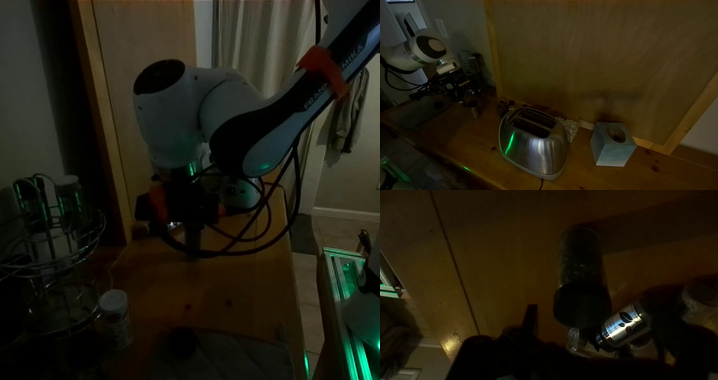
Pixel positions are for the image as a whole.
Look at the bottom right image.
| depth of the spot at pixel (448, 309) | 13.2 in |
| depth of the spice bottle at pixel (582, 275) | 6.5 in |
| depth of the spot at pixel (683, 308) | 9.7 in |
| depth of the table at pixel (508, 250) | 9.4 in |
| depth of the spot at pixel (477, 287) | 11.5 in |
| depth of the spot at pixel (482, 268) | 10.4 in |
